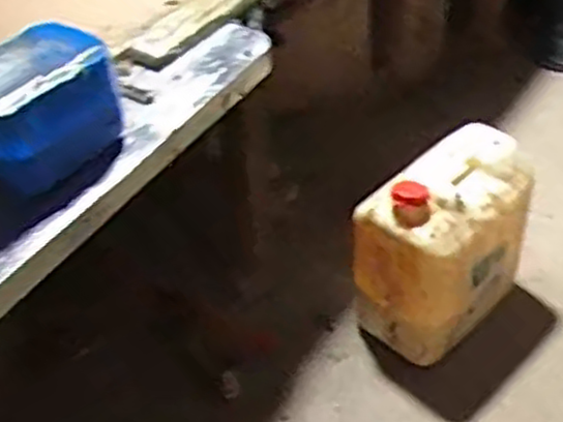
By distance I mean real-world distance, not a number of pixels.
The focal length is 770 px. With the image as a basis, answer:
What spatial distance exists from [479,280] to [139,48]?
80.2cm

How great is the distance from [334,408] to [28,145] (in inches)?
35.20

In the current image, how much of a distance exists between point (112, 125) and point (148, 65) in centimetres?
17.9

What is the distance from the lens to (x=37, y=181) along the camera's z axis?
0.98m

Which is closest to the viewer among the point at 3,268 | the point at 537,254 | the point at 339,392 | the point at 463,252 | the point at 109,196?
the point at 3,268

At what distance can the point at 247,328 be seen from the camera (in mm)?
1689

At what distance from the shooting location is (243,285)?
1.72 metres

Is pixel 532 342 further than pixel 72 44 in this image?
Yes

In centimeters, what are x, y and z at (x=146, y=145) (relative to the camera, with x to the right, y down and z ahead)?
(-17.8, -8.7, 100.6)

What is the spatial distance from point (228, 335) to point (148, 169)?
2.475 feet

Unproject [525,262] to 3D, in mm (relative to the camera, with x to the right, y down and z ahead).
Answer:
(542, 114, 1732)

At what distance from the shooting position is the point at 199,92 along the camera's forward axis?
1085mm

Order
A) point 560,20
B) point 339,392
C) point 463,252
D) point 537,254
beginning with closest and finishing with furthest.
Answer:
point 463,252, point 339,392, point 537,254, point 560,20

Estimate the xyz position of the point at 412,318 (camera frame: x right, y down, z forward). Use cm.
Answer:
(25.4, 20.8, 150.0)

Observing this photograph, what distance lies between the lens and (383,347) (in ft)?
5.17

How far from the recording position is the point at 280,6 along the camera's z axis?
1.35 m

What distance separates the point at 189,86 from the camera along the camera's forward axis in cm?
110.3

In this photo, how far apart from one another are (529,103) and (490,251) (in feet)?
2.90

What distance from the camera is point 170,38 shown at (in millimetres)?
1169

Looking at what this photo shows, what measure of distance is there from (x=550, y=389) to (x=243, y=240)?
0.70 m

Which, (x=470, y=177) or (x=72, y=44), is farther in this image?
(x=470, y=177)

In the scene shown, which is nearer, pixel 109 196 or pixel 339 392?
pixel 109 196

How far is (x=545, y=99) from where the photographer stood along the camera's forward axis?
2212 mm
